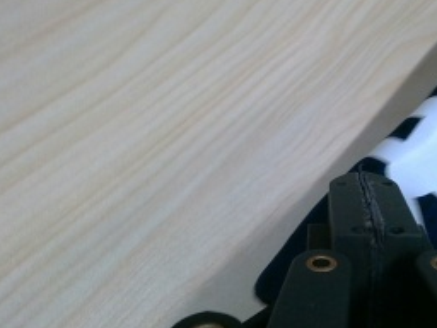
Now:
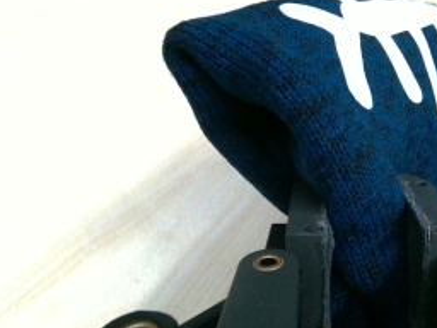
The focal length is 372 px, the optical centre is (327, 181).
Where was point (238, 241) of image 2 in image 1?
hidden
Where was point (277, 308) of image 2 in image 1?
on the gripper
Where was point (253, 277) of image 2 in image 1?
on the gripper
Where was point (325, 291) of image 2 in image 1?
on the gripper
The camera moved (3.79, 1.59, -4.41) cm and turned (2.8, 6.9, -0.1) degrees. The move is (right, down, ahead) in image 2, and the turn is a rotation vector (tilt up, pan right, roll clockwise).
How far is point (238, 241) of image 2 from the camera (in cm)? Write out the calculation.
Same point in image 1: hidden, so can't triangulate
Depth: about 18.0 cm
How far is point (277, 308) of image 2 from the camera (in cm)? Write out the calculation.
Same point in image 1: it moves with the camera, so can't triangulate
Depth: about 5.8 cm
